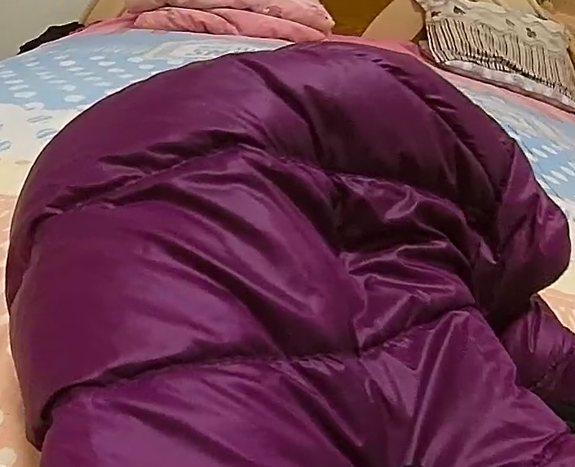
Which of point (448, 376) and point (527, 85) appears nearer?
point (448, 376)

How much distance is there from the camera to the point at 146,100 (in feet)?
0.47

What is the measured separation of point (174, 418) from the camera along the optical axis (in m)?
0.09

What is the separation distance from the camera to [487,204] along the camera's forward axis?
17.3 centimetres

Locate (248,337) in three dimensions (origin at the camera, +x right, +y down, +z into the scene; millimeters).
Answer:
(-8, 22, 104)

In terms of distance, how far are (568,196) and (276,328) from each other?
0.62 meters

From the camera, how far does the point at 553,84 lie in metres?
1.50

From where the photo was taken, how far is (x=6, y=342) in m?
0.20

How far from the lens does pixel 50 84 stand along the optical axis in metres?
0.66

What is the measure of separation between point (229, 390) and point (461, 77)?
58.80 inches

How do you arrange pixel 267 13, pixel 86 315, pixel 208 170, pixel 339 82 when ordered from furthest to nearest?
pixel 267 13 > pixel 339 82 > pixel 208 170 > pixel 86 315

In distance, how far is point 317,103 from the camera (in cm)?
14.6

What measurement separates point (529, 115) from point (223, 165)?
1.20 metres

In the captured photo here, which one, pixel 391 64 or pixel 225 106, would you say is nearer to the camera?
pixel 225 106

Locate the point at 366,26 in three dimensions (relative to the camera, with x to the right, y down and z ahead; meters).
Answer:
(0.310, -0.768, 1.732)

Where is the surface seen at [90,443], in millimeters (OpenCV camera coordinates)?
(-36, 39, 82)

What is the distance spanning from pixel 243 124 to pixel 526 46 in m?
1.74

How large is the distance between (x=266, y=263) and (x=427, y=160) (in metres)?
0.07

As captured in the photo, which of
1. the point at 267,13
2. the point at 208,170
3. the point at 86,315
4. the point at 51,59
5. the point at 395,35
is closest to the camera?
the point at 86,315

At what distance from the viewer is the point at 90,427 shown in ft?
0.28

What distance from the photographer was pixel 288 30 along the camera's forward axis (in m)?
1.33

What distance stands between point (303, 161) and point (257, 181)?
21 mm

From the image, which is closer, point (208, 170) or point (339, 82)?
point (208, 170)
